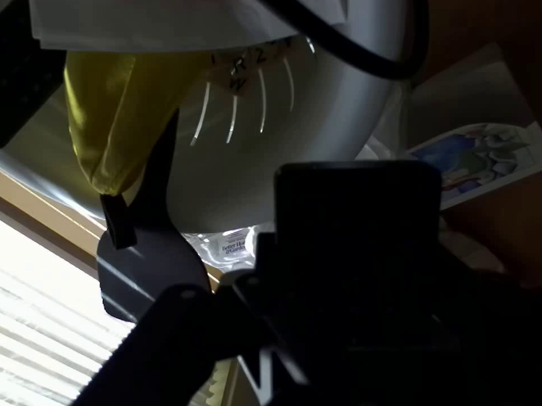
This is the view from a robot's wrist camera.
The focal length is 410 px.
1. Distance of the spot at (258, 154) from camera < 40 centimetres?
yes
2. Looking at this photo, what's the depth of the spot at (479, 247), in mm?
455 millimetres
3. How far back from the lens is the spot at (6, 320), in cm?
56.5 centimetres
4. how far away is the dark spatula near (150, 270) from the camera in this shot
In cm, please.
28.9 centimetres
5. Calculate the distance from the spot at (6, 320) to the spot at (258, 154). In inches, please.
19.3 inches
